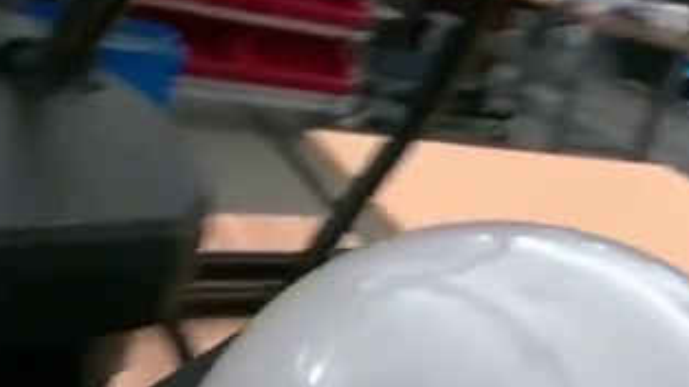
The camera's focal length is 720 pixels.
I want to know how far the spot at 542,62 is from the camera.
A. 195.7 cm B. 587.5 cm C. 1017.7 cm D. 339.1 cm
D. 339.1 cm
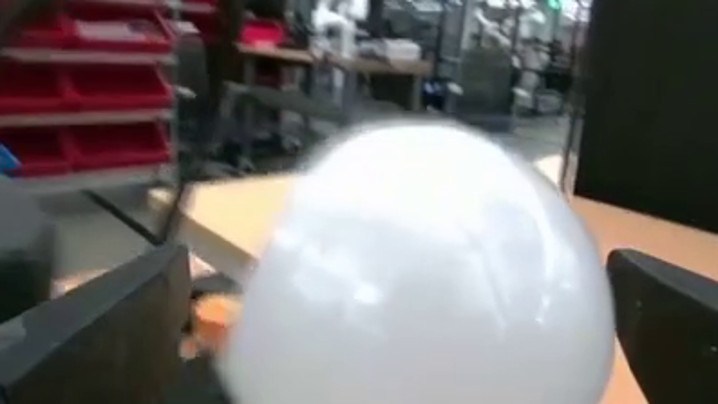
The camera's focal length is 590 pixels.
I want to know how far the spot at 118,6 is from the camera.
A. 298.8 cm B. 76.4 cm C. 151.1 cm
A. 298.8 cm
